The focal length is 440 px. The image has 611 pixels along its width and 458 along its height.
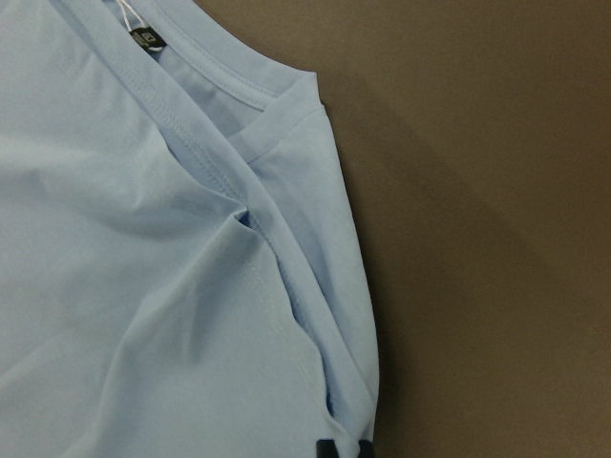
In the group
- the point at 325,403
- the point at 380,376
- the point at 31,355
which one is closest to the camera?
the point at 325,403

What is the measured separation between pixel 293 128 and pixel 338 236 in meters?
0.059

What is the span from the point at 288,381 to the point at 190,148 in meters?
0.124

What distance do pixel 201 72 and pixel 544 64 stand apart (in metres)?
0.163

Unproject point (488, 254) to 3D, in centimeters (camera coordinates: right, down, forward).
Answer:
(8.2, 1.2, 20.0)

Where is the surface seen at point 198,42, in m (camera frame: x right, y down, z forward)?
(-0.056, -0.096, 0.228)

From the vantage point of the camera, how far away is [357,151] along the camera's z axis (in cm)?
21.2

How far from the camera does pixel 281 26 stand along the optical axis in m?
0.220

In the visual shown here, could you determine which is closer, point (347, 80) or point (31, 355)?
point (347, 80)

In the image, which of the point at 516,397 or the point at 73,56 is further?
the point at 73,56

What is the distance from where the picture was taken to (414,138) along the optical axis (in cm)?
20.7

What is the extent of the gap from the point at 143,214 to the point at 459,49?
6.81 inches

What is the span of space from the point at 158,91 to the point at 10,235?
11.4cm

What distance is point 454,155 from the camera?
20.4 cm

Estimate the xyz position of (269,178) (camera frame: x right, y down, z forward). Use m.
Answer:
(-0.018, -0.024, 0.219)

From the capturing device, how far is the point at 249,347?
0.684 ft

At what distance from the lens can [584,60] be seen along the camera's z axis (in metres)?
0.194

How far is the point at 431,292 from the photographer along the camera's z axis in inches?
8.03

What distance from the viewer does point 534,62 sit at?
198 millimetres

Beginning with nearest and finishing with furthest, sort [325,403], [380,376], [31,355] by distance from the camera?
[325,403]
[380,376]
[31,355]

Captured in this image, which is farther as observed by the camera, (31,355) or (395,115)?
(31,355)

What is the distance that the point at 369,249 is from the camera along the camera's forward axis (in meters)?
0.209

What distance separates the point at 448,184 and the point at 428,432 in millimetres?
115
